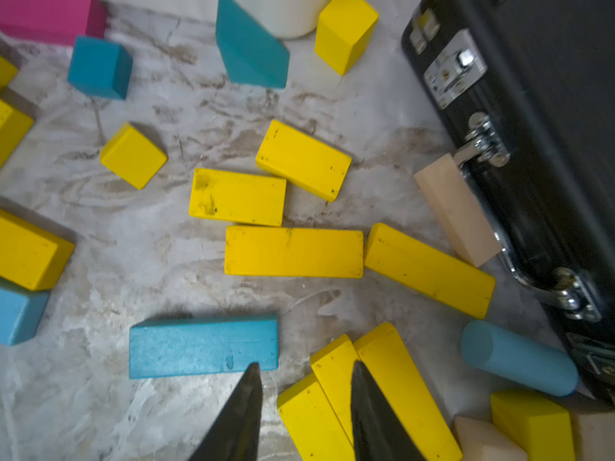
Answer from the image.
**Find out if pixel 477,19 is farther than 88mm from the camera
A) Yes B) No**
A

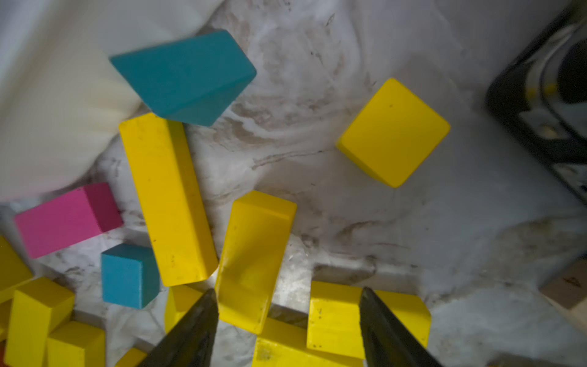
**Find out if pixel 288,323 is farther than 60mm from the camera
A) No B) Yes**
B

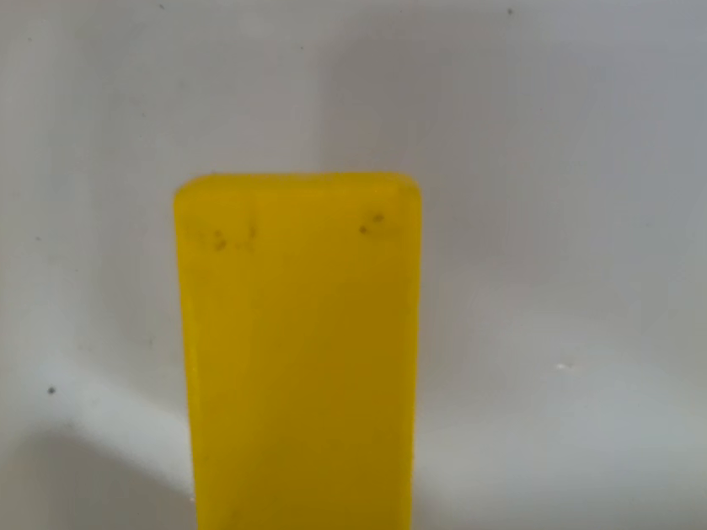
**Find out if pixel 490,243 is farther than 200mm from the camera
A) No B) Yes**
A

